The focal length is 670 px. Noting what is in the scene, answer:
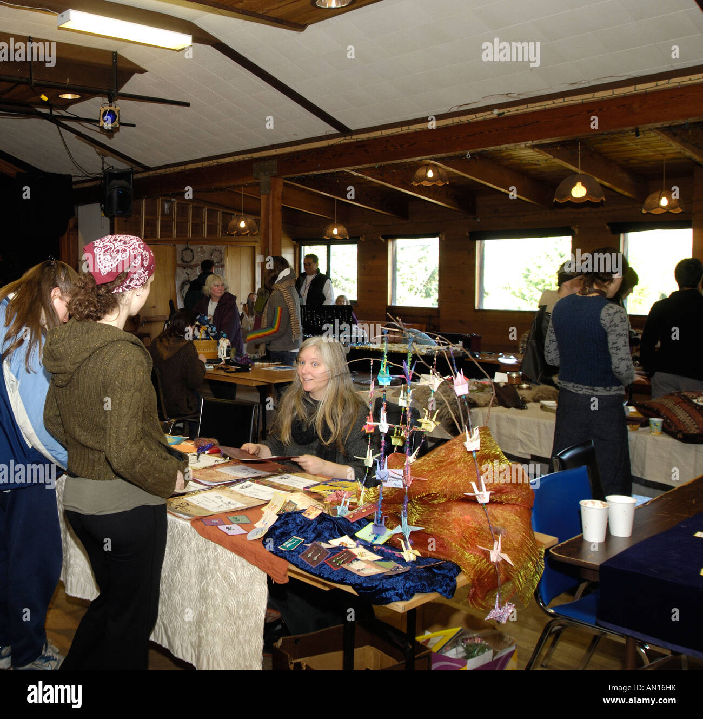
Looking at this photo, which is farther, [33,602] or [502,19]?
[502,19]

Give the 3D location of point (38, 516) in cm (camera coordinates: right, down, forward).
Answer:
(-119, 59, 253)

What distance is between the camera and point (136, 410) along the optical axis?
184 cm

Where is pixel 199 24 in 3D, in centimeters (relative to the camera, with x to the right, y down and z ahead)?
(-133, -293, 585)

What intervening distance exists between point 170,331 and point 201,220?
8553mm

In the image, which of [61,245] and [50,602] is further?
[61,245]

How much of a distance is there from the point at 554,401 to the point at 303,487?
8.66ft

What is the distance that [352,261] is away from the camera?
46.4 feet

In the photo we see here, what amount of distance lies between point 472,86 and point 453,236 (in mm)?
6695

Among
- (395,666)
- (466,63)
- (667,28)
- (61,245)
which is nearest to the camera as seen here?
(395,666)

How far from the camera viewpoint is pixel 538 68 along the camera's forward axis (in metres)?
5.14

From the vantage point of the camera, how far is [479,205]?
1193 centimetres

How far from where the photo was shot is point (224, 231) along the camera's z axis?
13.5m

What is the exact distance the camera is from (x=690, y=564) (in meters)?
1.80

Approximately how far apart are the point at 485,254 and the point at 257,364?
22.7 ft

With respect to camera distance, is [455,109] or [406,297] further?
[406,297]

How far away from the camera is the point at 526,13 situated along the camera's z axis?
14.9ft

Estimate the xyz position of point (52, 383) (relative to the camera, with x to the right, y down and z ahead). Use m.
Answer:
(-0.87, 0.07, 1.95)

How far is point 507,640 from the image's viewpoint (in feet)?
7.36

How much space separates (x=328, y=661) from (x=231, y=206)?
40.4 feet

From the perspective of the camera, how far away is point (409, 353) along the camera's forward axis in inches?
74.6

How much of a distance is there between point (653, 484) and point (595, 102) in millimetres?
3063

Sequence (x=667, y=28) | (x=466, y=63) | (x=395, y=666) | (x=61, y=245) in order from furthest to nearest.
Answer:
(x=61, y=245), (x=466, y=63), (x=667, y=28), (x=395, y=666)
